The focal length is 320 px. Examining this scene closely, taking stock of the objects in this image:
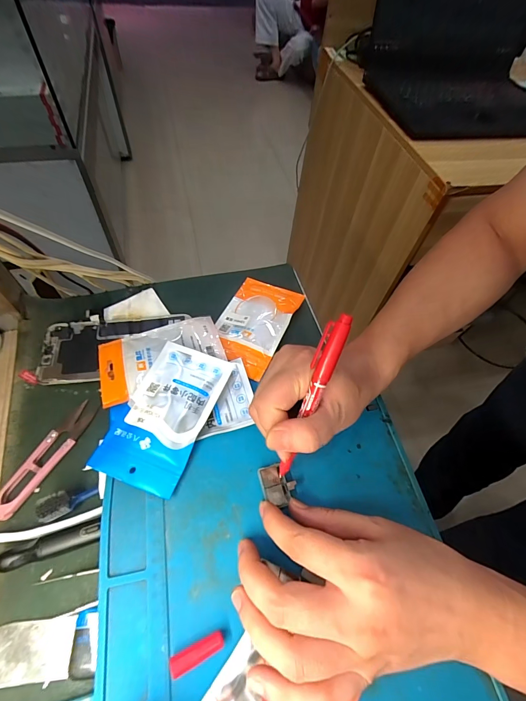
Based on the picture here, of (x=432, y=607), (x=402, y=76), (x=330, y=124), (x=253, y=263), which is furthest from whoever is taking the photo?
(x=253, y=263)

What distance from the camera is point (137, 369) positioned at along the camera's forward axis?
29.8cm

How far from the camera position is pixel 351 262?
821 mm

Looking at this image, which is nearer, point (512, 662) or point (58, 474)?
point (512, 662)

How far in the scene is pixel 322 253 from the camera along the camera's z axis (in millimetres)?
983

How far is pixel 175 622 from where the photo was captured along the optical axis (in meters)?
0.21

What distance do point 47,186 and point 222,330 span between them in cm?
77.8

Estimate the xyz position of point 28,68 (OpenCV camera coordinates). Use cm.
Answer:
(-47.7, -57.4, 65.3)

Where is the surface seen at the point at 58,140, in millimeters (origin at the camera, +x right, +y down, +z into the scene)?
(-461, -473, 722)

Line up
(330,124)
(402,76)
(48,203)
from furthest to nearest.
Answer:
1. (48,203)
2. (330,124)
3. (402,76)

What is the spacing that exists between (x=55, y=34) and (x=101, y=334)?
1.03m

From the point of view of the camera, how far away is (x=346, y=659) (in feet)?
0.56

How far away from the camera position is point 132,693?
0.19 meters

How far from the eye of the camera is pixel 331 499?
0.25 metres

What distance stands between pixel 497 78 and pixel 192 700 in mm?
1068

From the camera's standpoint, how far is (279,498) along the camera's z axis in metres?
0.24

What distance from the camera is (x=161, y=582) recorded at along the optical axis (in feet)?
0.71

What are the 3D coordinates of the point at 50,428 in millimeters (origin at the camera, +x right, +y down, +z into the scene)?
(-183, 68, 276)

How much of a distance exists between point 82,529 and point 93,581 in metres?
0.04

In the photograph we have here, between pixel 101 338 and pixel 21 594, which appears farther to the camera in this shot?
pixel 101 338

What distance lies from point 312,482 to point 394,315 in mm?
168

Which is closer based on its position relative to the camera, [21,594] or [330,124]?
[21,594]

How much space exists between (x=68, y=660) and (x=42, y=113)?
2.993 ft
